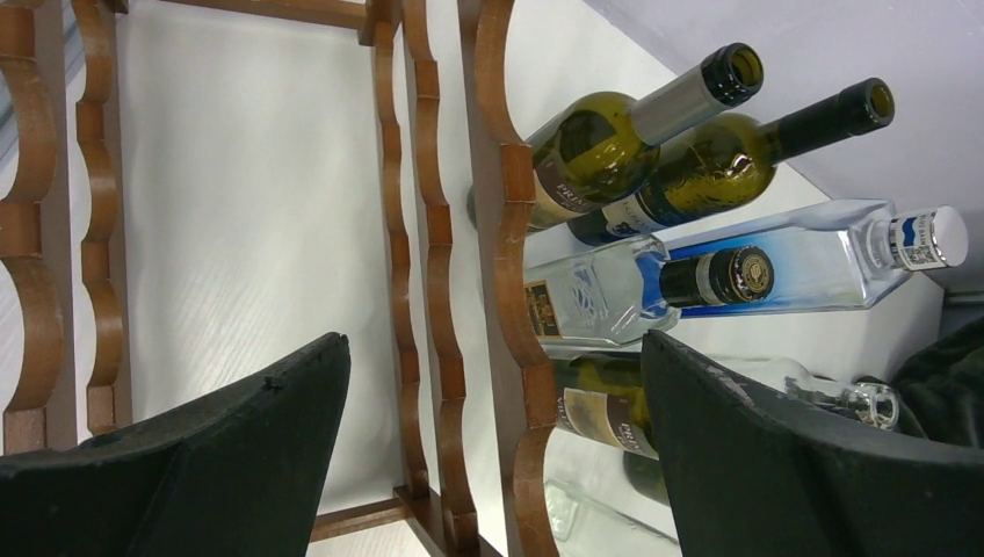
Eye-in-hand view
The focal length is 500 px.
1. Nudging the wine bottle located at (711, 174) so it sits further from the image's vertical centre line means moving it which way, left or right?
right
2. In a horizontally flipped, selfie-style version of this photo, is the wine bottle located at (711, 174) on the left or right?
left
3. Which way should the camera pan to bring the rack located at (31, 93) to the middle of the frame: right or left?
left
